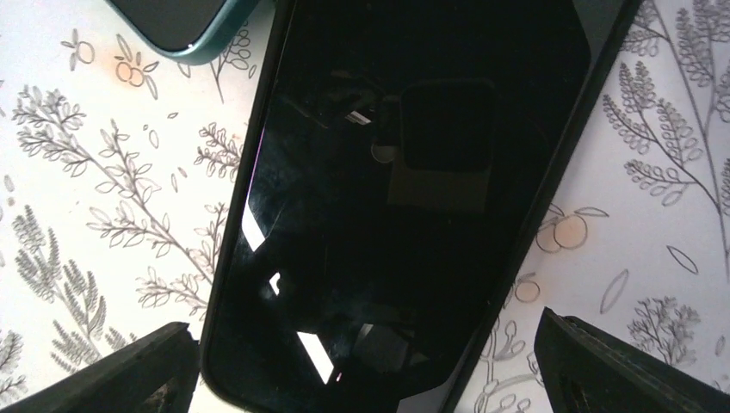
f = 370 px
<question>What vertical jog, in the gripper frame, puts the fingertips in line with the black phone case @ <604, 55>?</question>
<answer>6.7 cm up relative to the gripper axis.</answer>
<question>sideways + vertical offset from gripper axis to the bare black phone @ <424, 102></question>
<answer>In the tool frame, pointing the fingers straight at the bare black phone @ <424, 102> calls for a shift of 1.2 cm right and 5.6 cm up.</answer>
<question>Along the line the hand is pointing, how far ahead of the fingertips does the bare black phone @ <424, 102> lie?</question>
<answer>Roughly 2.6 cm.</answer>
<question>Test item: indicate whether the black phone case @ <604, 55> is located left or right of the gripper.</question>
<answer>Right, judging by the image.</answer>
